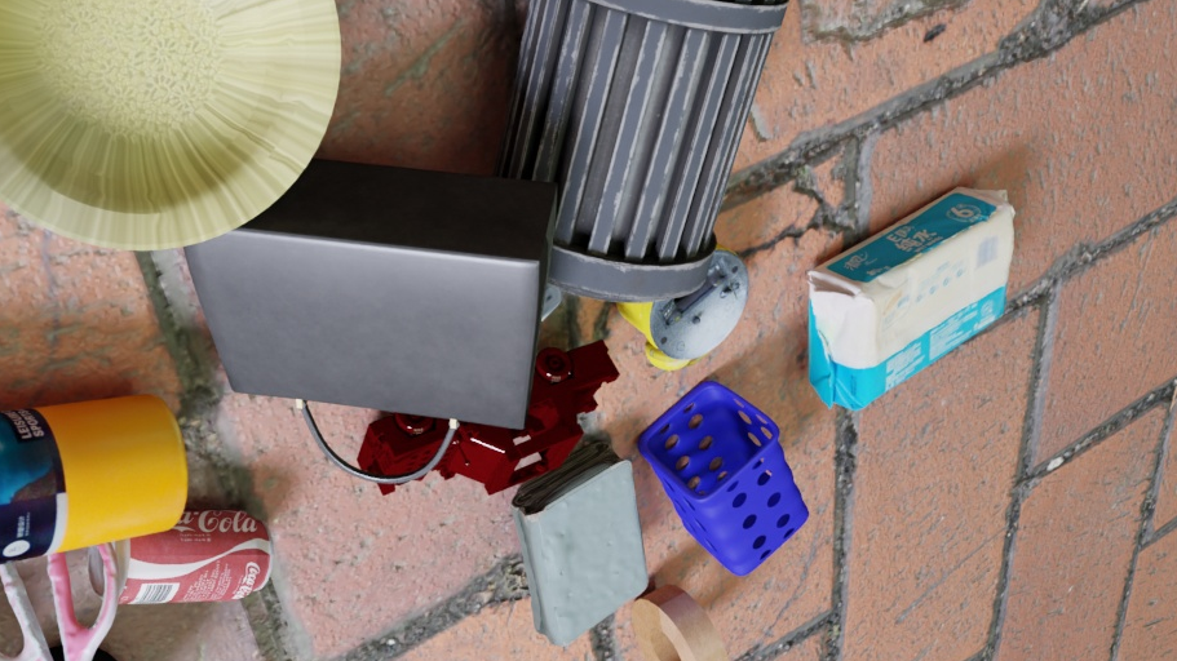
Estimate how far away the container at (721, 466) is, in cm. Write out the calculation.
Opposite edges: (671, 406), (786, 541)
Physical size ≈ 13.5 cm
Apparent size = √((786 - 671)² + (541 - 406)²) = 177 px
Focal length ≈ 1190 px
Depth = focal length · physical size / apparent size = 1190 · 13.5 / 177 = 90.8 cm
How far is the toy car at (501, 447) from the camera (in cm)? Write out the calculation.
Opposite edges: (359, 468), (613, 363)
Physical size ≈ 17.5 cm
Apparent size = √((613 - 359)² + (468 - 363)²) = 275 px
Depth = focal length · physical size / apparent size = 1190 · 17.5 / 275 = 75.7 cm
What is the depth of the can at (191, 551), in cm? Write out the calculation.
Opposite edges: (88, 560), (271, 554)
Physical size ≈ 10.7 cm
Apparent size = √((271 - 88)² + (560 - 554)²) = 183 px
Depth = focal length · physical size / apparent size = 1190 · 10.7 / 183 = 69.6 cm
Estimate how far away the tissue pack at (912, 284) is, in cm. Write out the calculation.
Opposite edges: (808, 357), (1013, 225)
Physical size ≈ 19.4 cm
Apparent size = √((1013 - 808)² + (357 - 225)²) = 244 px
Depth = focal length · physical size / apparent size = 1190 · 19.4 / 244 = 94.6 cm
